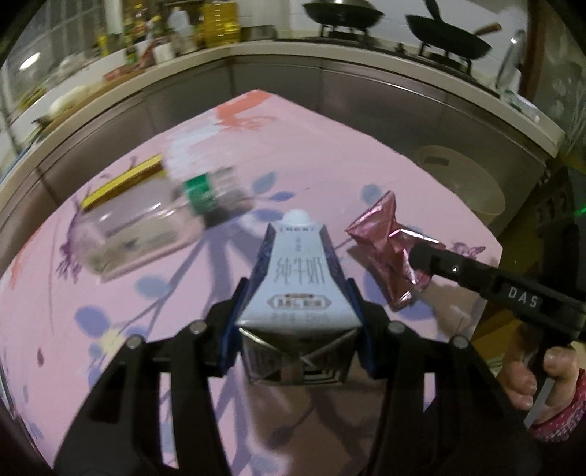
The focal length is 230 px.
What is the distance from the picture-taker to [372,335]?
0.077 meters

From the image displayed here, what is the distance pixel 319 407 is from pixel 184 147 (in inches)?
15.71

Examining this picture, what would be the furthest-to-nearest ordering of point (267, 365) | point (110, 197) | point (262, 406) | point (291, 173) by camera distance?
point (291, 173) → point (110, 197) → point (262, 406) → point (267, 365)

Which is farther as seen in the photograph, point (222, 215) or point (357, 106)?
point (357, 106)

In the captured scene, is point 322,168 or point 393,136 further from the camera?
point 393,136

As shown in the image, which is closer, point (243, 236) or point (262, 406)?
point (262, 406)

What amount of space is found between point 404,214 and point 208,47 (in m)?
1.101

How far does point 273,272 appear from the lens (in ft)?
0.340

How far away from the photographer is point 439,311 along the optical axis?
0.595ft

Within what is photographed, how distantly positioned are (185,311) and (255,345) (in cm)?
13.6

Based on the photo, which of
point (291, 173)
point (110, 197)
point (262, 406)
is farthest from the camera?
point (291, 173)

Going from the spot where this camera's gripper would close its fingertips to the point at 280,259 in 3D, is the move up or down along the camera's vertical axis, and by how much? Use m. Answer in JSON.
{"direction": "up", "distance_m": 0.022}

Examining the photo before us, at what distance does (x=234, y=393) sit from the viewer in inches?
5.61

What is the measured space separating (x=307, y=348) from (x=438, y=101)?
0.647 meters

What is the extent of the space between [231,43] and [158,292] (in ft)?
3.606

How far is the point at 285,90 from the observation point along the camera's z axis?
0.663m

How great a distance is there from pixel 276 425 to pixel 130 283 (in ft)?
0.648

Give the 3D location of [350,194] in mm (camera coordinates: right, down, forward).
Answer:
(66, -46, 264)

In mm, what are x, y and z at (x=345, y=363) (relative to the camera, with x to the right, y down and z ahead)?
(21, 54, 82)

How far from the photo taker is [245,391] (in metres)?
0.145

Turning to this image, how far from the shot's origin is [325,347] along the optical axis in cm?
7.7

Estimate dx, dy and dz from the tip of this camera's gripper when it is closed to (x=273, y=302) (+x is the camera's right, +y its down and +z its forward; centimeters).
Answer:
(-0.9, -0.8, -4.5)

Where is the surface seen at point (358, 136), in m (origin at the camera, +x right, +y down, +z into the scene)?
(0.101, -0.157, 0.335)

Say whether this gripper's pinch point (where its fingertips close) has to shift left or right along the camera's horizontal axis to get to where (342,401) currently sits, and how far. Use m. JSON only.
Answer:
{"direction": "right", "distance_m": 0.037}

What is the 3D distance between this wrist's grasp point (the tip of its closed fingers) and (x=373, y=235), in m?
0.084

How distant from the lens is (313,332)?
7.5cm

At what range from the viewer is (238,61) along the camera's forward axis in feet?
2.146
